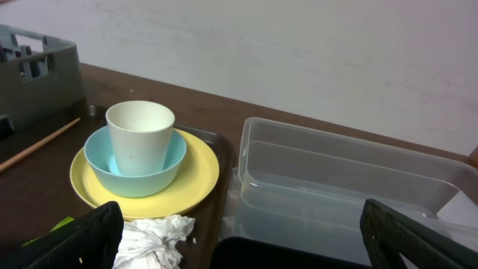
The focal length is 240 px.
If a marble started at the cup and rolled straight toward the right edge of the photo, would it cross the photo's centre line?
A: no
B: yes
B
If the light blue bowl located at 140,186 is the target, which direction of camera turn would worsen the aim, right or left?
A: right
B: left
A
